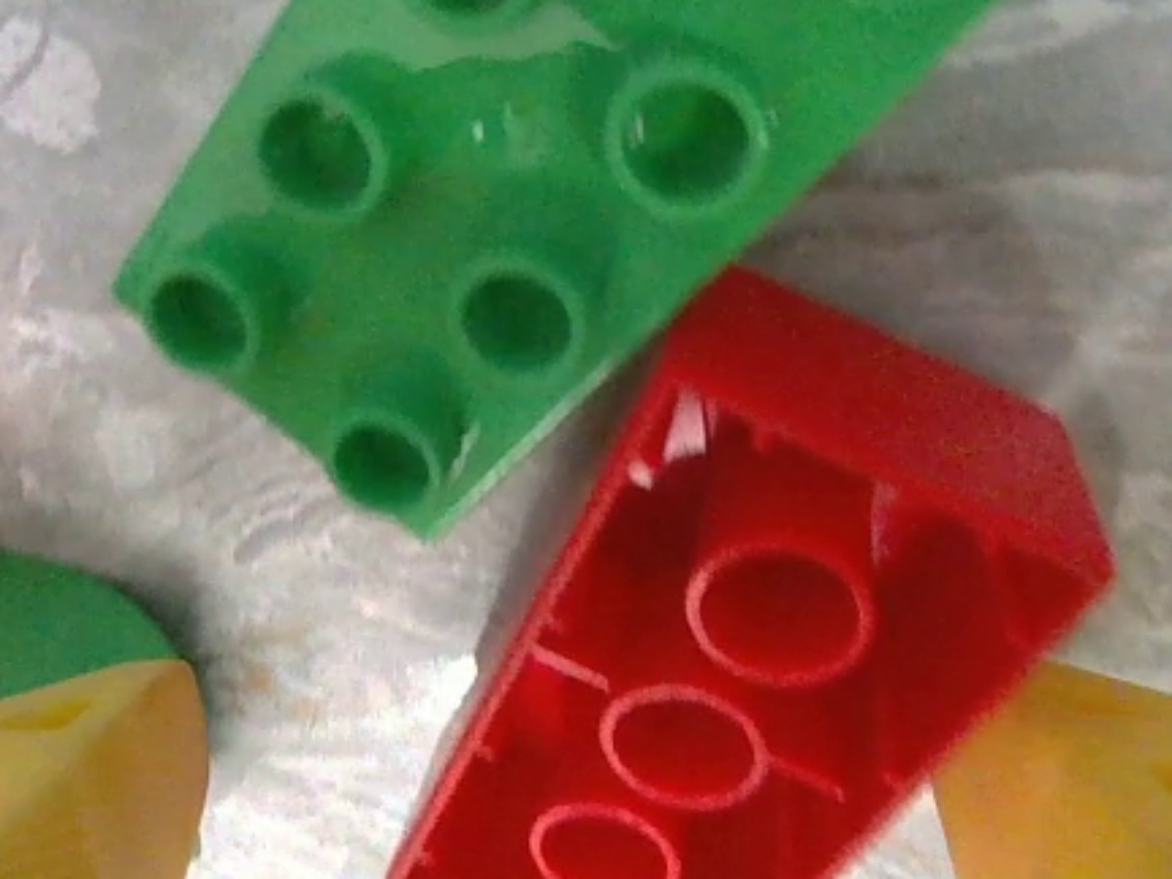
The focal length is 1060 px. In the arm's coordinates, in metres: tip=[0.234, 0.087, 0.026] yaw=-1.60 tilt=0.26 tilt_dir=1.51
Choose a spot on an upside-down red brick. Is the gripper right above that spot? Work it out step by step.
Upside-down red brick: at (758, 660)
Where the gripper would land: (569, 708)
Offset right in the picture: about 0.016 m
Offset up in the picture: about 0.016 m
Picture right, in the arm's axes = (cos(yaw), sin(yaw)) = (cos(-1.60), sin(-1.60)) = (-0.029, -1.000)
Picture up, in the arm's axes = (-sin(yaw), cos(yaw)) = (1.000, -0.029)
Move = offset right * picture right + offset up * picture up = 0.016 * (-0.029, -1.000) + 0.016 * (1.000, -0.029) = (0.016, -0.016) m
New position = tip + move = (0.234, 0.087) + (0.016, -0.016) = (0.250, 0.071) m
Length of the move = sqrt(0.016^2 + (-0.016)^2) = 0.023 m
Lined up (within 0.02 m)? 0.023 >= 0.02, so no
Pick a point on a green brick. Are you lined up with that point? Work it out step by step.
Green brick: at (609, 63)
Where the gripper would land: (569, 708)
Offset right in the picture: about 0.004 m
Offset up in the picture: about 0.058 m
Picture right, in the arm's axes = (cos(yaw), sin(yaw)) = (cos(-1.60), sin(-1.60)) = (-0.029, -1.000)
Picture up, in the arm's axes = (-sin(yaw), cos(yaw)) = (1.000, -0.029)
Move = offset right * picture right + offset up * picture up = 0.004 * (-0.029, -1.000) + 0.058 * (1.000, -0.029) = (0.058, -0.006) m
New position = tip + move = (0.234, 0.087) + (0.058, -0.006) = (0.292, 0.081) m
Length of the move = sqrt(0.058^2 + (-0.006)^2) = 0.058 m
Lined up (within 0.02 m)? 0.058 >= 0.02, so no
